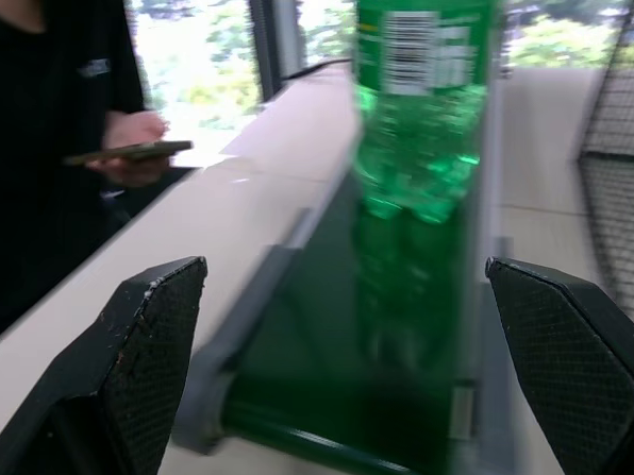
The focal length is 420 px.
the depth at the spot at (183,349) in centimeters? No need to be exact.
approximately 8 centimeters
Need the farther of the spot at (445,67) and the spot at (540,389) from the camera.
the spot at (445,67)
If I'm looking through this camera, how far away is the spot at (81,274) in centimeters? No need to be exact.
approximately 33 centimeters
